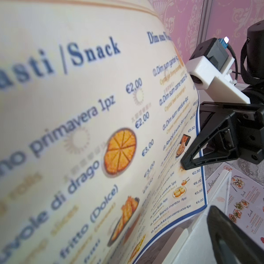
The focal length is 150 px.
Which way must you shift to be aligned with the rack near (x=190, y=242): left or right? right
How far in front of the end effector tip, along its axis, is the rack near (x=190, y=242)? 5.7 centimeters
